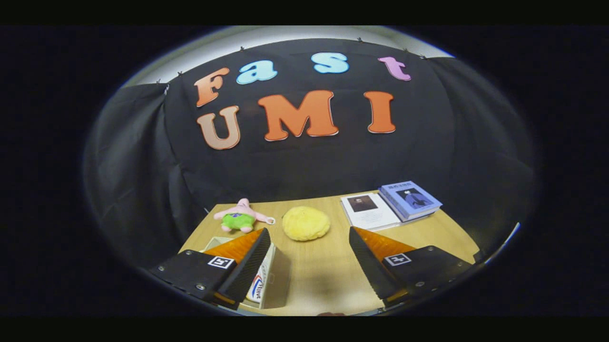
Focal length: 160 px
(1) How broad is the yellow plush cushion? Report lengths in centimeters.
Solution: Approximately 16.1cm
(2) How far from the yellow plush cushion at [305, 220] is the white book at [371, 215]? Report lengths in centimeters.
Solution: Approximately 27.9cm
